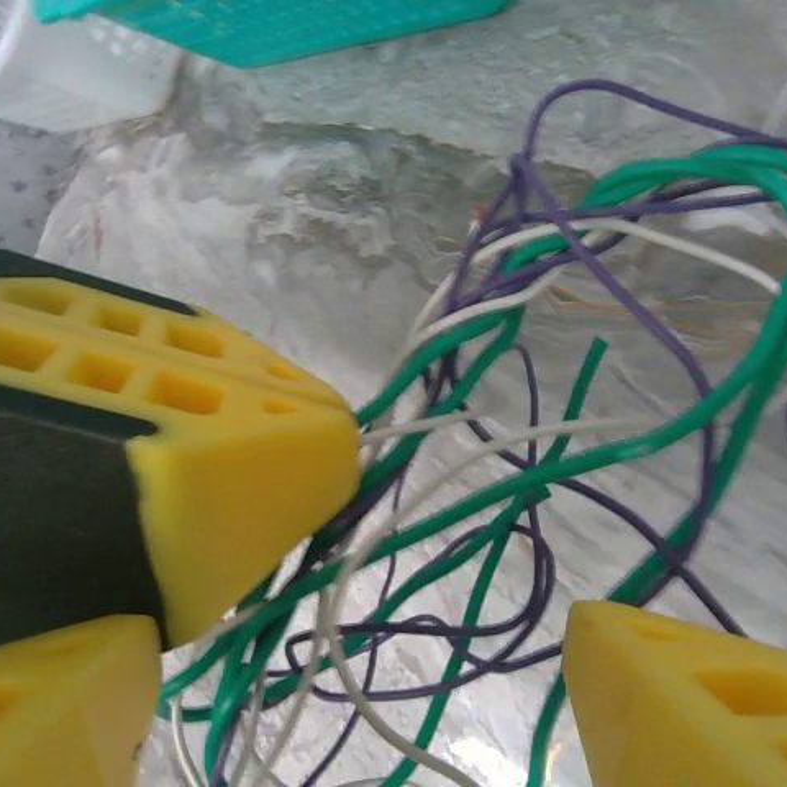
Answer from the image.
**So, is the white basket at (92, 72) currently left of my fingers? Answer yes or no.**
Yes.

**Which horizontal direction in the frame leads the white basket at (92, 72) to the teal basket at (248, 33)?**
Right.

